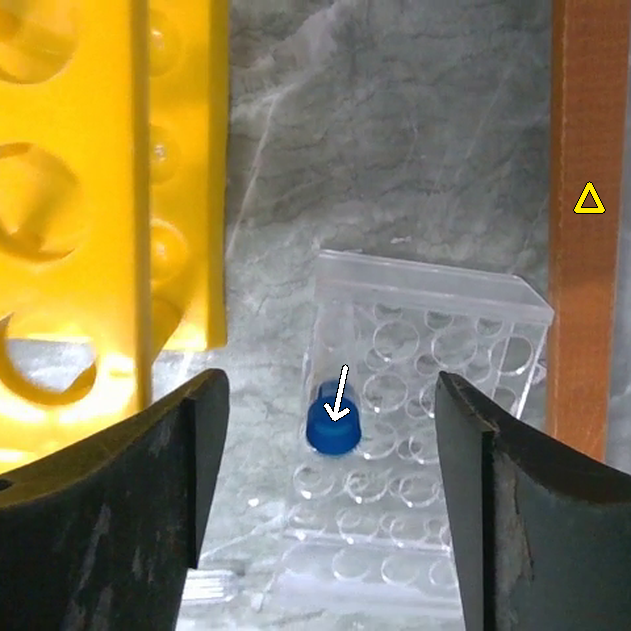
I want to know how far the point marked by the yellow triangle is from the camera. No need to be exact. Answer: 18 cm.
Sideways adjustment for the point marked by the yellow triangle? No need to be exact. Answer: Right 8 cm.
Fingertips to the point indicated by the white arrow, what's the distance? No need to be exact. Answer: 2 cm.
